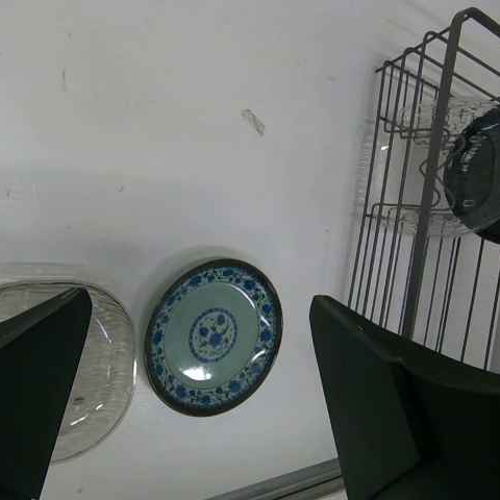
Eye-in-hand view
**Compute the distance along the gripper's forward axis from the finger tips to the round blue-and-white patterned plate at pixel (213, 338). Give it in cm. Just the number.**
10.6

